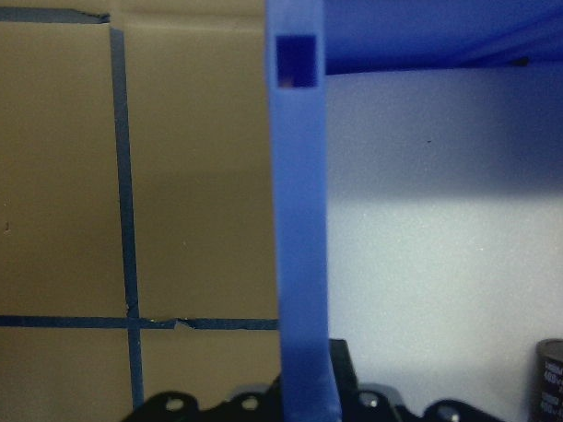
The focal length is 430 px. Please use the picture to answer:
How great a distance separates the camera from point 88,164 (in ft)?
1.10

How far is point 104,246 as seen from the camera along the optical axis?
13.76 inches

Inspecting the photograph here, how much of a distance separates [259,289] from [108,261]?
0.415 ft

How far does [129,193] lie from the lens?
341 mm

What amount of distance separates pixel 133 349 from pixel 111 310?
1.57 inches

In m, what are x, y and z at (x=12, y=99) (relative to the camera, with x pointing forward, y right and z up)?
(0.324, -0.203, 0.084)

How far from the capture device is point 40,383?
372 mm

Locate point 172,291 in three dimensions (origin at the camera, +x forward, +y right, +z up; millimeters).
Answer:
(359, -91, -68)

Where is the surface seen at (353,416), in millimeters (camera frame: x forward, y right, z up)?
(107, 18, -52)

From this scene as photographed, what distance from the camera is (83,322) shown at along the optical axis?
36.2 centimetres

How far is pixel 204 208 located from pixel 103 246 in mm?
88

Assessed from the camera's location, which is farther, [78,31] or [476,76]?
[78,31]

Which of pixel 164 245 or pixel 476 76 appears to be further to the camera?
pixel 164 245

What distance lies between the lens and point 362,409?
109 mm

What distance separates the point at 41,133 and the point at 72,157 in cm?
2.9

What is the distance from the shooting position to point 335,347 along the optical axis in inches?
5.83

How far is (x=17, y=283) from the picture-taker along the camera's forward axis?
13.92 inches

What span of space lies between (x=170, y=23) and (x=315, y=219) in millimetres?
278

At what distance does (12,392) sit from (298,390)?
1.245 ft

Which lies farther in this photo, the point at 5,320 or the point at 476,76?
the point at 5,320

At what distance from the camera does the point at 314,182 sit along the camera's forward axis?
9.3 centimetres
